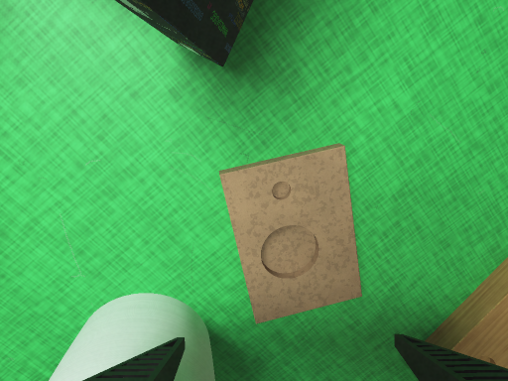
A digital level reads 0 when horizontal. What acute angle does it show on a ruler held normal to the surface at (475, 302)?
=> about 0°
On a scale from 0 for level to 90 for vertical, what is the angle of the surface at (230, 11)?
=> about 73°
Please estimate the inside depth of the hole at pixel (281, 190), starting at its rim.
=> about 0.4 cm
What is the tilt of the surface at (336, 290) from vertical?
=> about 90°
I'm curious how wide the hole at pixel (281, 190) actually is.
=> about 1.1 cm
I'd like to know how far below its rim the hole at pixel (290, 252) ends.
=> about 0.6 cm
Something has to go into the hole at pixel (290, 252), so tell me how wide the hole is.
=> about 3.7 cm
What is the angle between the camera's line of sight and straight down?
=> about 19°
